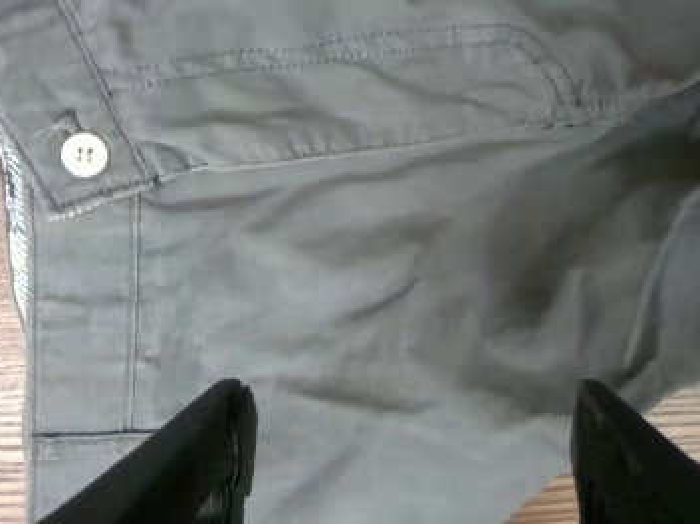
| the grey cloth at (536, 90) offset from the gripper tips along pointing direction | 7.3 inches |
| forward distance from the jaw tips along the tool axis to the button | 5.6 inches |
| the grey cloth at (536, 90) lateral displacement from the jaws | 2.0 inches right |
| the button side relative to gripper (left/right) | Left |
